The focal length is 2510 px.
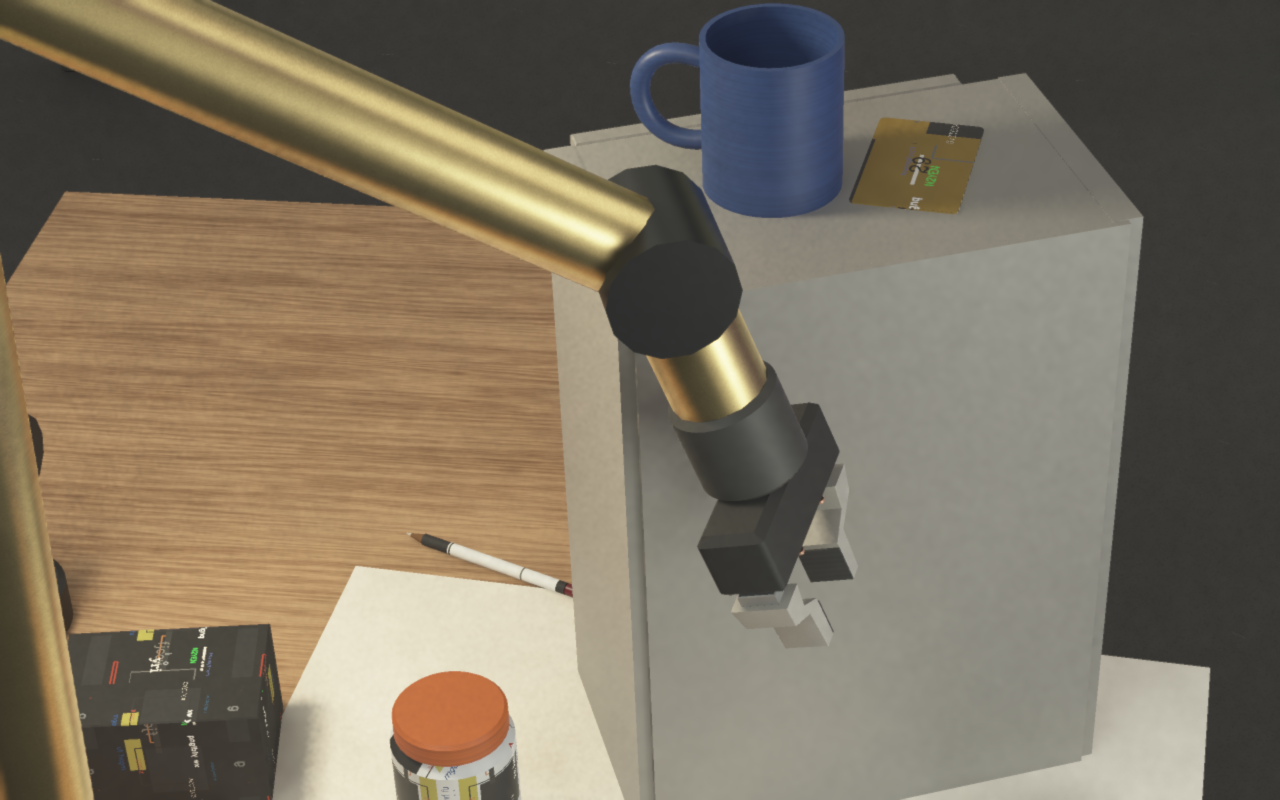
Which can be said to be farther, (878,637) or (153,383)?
(153,383)

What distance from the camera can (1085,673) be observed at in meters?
1.37

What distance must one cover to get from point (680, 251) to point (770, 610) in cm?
17.8

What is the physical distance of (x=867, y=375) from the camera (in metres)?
1.21

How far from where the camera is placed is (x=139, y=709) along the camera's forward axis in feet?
4.51

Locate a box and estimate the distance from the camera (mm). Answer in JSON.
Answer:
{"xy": [179, 712], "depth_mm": 1371}

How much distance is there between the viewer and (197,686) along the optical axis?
138.7cm

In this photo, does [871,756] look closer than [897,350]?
No

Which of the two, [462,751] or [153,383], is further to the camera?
[153,383]

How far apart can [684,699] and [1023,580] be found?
0.19m

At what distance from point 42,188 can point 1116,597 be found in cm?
159.5

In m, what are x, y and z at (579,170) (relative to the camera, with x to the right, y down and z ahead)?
(-0.024, -0.093, 1.015)

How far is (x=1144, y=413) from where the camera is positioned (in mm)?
2892

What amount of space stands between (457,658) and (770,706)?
24.9 centimetres

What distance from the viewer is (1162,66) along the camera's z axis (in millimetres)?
3565

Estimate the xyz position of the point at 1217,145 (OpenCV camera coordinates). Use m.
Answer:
(0.779, -0.343, 3.380)

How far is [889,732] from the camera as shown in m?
1.36

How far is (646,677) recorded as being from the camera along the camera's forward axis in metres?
1.29

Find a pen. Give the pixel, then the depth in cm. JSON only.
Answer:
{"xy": [494, 563], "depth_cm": 155.7}
